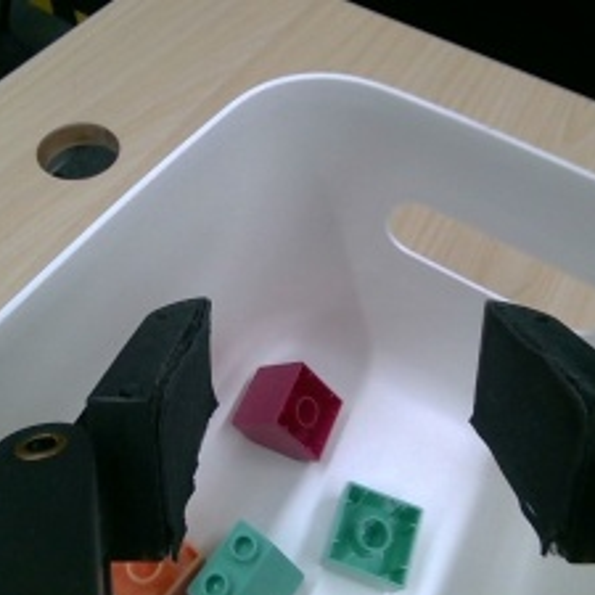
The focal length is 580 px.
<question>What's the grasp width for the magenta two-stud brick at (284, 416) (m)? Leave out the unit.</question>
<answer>0.040</answer>
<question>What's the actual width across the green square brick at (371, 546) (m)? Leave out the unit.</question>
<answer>0.031</answer>
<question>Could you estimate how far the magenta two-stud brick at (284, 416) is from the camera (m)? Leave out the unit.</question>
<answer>0.243</answer>
